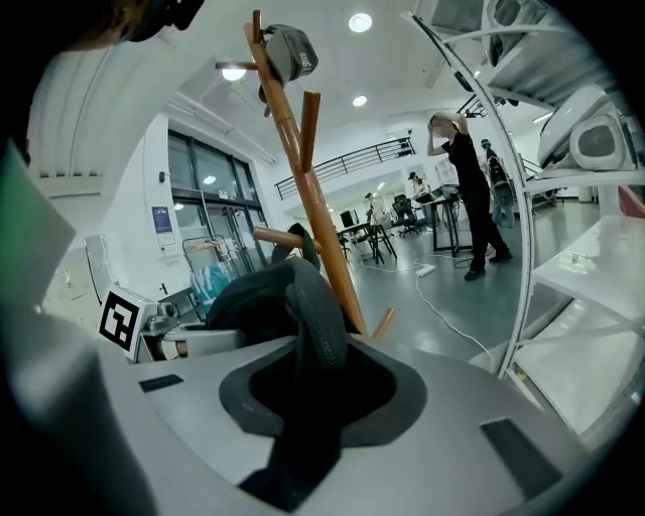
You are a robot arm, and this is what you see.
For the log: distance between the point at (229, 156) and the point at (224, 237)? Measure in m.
about 2.913 meters
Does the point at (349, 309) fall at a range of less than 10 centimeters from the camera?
no
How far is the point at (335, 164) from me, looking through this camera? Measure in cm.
about 529.5 centimeters
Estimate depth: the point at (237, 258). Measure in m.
about 3.505 meters
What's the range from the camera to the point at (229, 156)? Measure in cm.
about 389.9 centimeters
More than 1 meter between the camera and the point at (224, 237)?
yes
